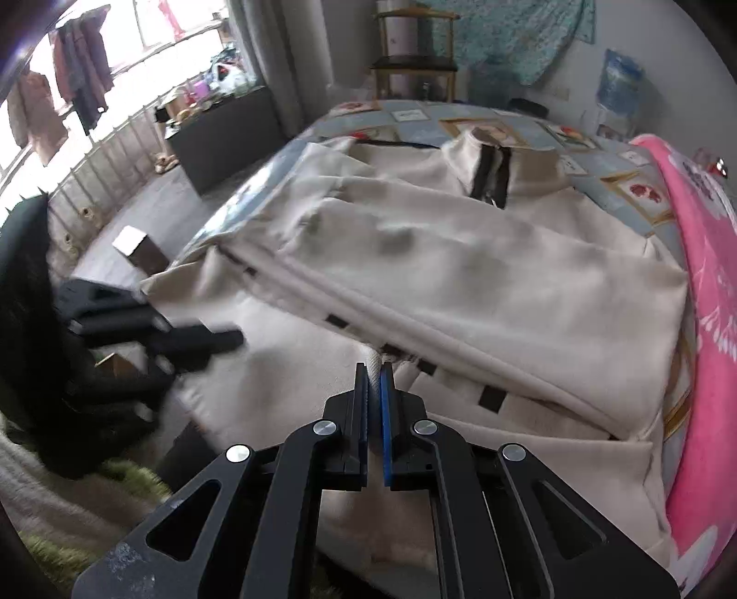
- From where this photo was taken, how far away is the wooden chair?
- approx. 97.7 centimeters
